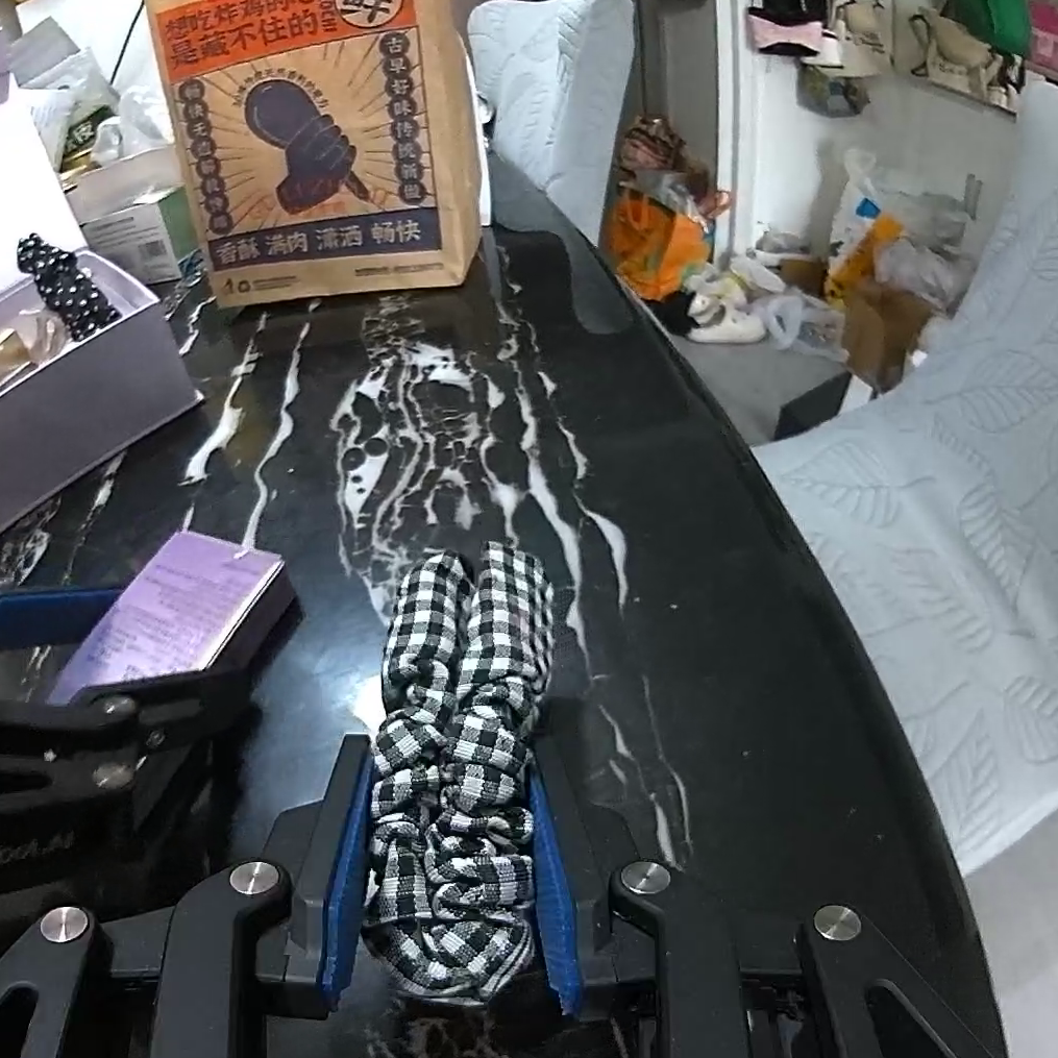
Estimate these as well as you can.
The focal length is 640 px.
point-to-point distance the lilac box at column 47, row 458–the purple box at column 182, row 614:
14.6 centimeters
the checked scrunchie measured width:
2.6 centimeters
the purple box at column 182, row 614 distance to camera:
17.7 centimeters
